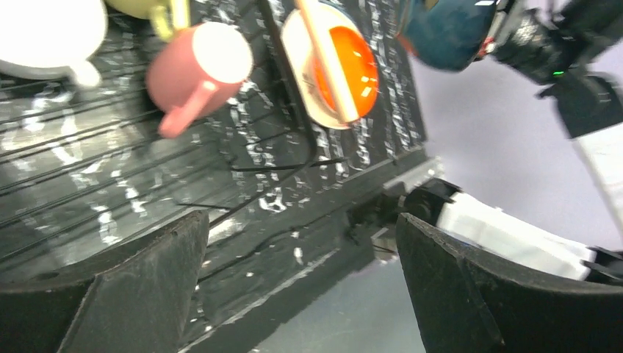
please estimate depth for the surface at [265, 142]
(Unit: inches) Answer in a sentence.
The distance between the lens and the surface at [265, 142] is 18.7in.

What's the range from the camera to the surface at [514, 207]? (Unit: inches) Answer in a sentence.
The surface at [514, 207] has a depth from the camera of 28.8in.

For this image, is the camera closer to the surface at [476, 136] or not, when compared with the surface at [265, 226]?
no

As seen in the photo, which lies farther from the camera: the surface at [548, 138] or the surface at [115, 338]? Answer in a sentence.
Given the surface at [548, 138] and the surface at [115, 338], the farther one from the lens is the surface at [548, 138].

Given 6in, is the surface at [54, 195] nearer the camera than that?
no

